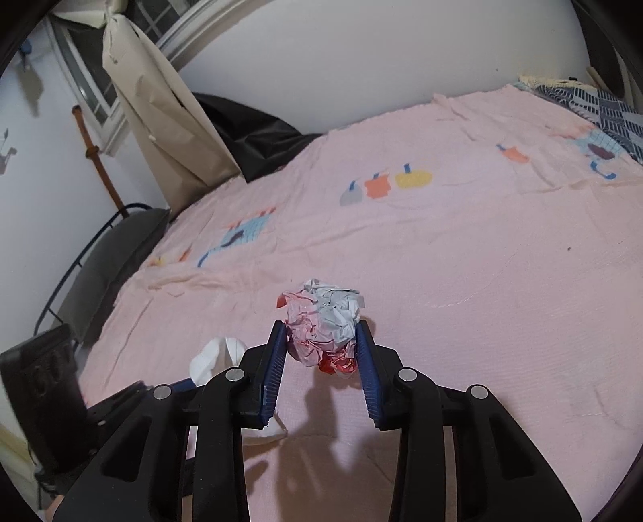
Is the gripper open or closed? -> Partly closed, around a crumpled wad
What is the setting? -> A room with a large pink printed sheet spread out below the gripper, near a window with a curtain.
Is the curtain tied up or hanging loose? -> Tied up in a knot
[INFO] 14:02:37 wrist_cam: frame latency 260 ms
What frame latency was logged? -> 260 ms
What's the depth to the crumpled red-and-white paper wad near 324,321? (in centimetres) Return JSON. -> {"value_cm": 11.9}
